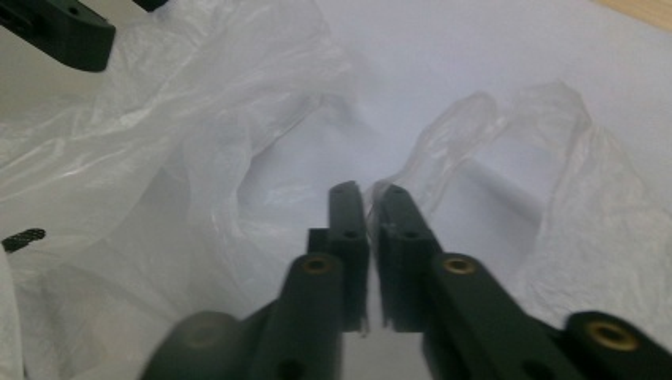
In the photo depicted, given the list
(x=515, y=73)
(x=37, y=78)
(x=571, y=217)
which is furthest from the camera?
(x=37, y=78)

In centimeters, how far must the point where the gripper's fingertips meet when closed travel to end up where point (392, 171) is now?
8.0

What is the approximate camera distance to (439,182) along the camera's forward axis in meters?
0.175

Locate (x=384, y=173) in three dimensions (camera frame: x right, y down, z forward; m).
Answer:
(0.027, -0.009, 0.189)

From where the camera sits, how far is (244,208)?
0.189 m

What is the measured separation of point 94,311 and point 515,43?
28.2 cm

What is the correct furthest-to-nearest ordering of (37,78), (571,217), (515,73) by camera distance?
1. (37,78)
2. (515,73)
3. (571,217)

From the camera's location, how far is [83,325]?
0.175 meters

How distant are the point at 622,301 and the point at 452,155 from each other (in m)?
0.093

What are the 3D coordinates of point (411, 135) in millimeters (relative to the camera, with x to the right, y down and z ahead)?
(43, -31, 195)

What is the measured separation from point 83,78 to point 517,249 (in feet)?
1.024

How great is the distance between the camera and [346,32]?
0.773 ft

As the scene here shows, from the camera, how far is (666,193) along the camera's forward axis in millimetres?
159

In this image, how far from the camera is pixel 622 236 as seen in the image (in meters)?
0.152

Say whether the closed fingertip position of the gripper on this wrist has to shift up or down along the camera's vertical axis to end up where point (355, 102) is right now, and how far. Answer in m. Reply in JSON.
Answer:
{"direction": "up", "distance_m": 0.060}

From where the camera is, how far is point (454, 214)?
17.3cm

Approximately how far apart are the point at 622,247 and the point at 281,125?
0.584 feet

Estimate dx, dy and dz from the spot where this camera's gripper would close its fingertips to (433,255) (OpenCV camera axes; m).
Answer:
(0.012, 0.008, -0.039)

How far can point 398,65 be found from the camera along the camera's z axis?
0.217 metres

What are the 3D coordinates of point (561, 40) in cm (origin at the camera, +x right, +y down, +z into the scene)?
(13.5, -8.9, 20.4)

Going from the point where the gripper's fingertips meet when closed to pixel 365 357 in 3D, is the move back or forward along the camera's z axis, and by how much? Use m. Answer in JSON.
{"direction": "forward", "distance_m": 0.040}

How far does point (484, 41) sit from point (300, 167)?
138 millimetres

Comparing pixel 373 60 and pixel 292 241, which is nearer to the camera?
pixel 292 241

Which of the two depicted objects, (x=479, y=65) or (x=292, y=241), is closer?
(x=292, y=241)

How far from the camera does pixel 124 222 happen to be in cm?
18.6

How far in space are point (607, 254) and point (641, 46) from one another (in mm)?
130
